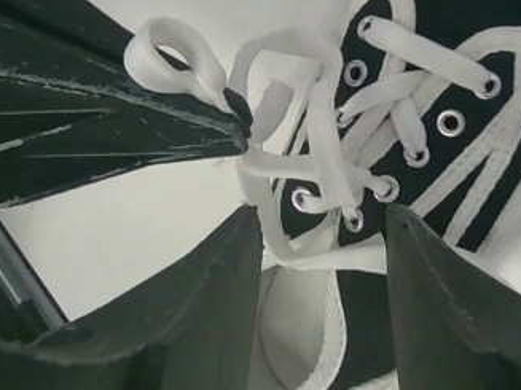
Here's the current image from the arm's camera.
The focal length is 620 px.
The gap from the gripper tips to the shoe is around 7.5cm.
